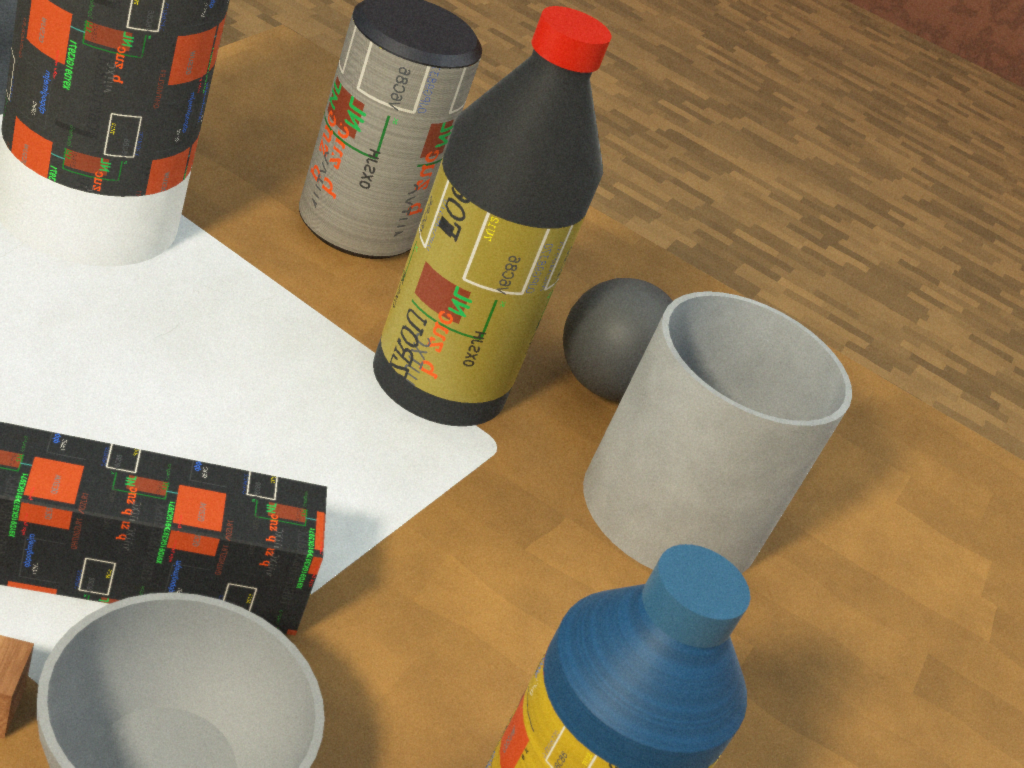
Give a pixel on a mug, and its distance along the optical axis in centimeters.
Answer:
[708, 441], 59.1 centimeters

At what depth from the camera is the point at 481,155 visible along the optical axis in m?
0.59

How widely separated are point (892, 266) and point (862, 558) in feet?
6.99

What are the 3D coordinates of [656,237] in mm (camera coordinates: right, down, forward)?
(254, -258, 2508)

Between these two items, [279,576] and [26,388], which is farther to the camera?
[26,388]

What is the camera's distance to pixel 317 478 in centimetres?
60.9

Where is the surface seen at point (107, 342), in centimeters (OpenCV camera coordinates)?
(-17.9, -1.8, 63.1)

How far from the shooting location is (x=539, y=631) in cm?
58.3

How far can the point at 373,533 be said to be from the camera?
0.59 m

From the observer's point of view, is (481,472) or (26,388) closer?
(26,388)

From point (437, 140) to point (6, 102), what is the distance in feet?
0.67

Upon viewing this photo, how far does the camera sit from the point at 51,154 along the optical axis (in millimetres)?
633

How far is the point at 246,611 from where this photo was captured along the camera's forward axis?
0.49 m

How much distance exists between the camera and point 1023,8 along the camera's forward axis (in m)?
3.69

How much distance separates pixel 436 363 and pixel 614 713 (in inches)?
9.78

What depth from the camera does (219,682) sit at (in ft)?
1.62

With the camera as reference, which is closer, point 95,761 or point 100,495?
point 95,761

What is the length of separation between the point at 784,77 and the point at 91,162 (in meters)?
2.84
